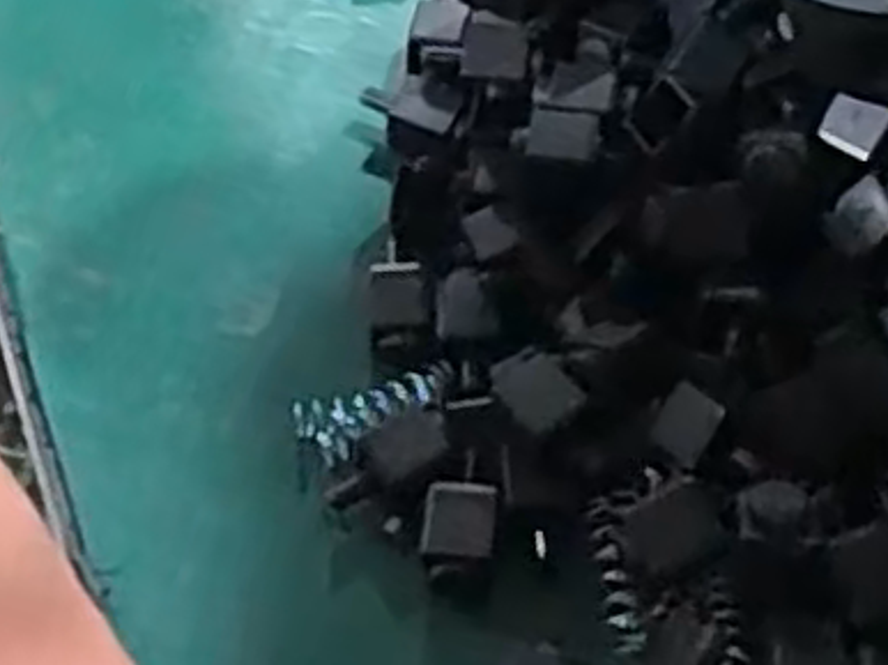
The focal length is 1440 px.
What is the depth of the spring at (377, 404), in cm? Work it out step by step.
Endpoints: (292, 424), (455, 378)
Actual size: about 4.5 cm
Size in pixels = sqrt((455 - 292)^2 + (424 - 378)^2) = 169 px
Distance from the camera = focal length * actual size / size in pixels = 1440 * 4.5 / 169 = 38.3 cm
